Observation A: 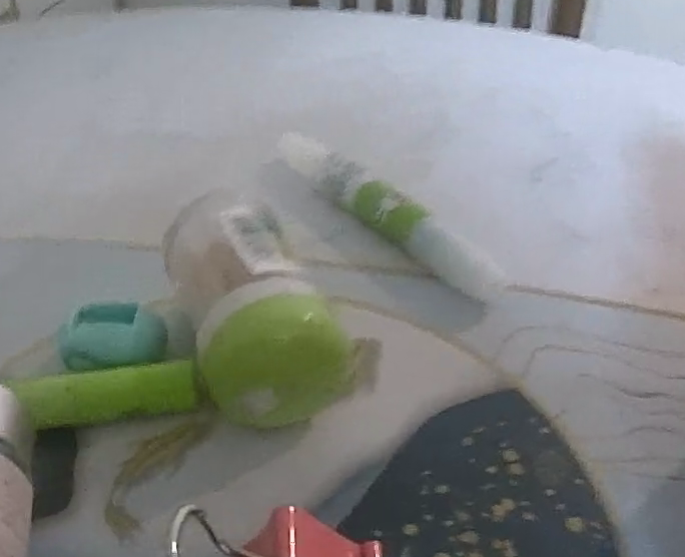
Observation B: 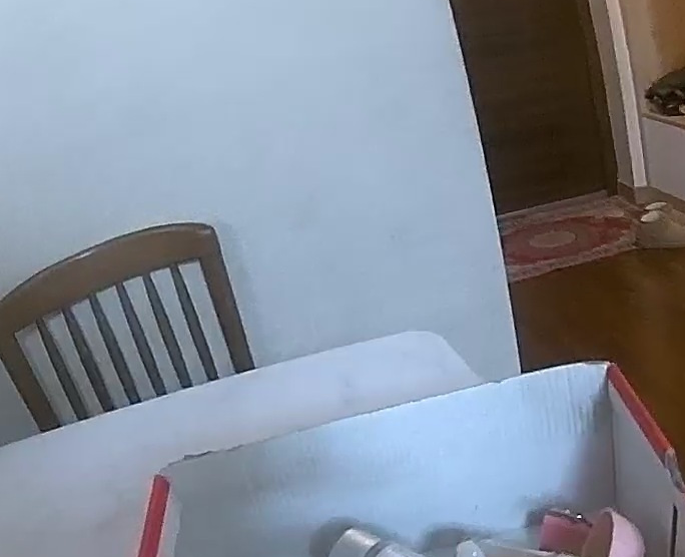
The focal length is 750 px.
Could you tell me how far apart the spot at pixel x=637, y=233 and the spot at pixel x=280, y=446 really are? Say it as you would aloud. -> Ninety-nine inches.
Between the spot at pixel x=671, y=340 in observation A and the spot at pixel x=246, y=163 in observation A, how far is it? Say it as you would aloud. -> Eight inches.
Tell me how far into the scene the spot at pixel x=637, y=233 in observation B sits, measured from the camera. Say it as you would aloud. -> One hundred five inches.
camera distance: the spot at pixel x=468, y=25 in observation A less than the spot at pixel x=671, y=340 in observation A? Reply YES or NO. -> NO.
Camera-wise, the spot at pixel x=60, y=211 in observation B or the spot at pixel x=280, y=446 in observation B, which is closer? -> The spot at pixel x=280, y=446 in observation B.
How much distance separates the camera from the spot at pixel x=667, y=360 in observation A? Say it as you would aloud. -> Ten inches.
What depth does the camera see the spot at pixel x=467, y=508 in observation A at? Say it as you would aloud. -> Eight inches.
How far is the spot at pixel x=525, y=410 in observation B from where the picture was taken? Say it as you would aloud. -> Seventeen inches.
